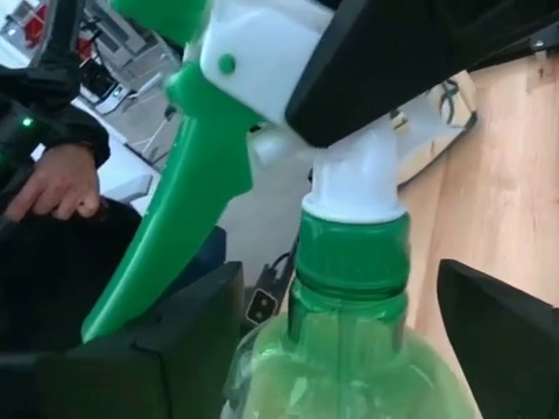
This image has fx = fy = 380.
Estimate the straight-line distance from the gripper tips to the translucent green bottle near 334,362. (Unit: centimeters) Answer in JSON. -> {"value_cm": 2.5}
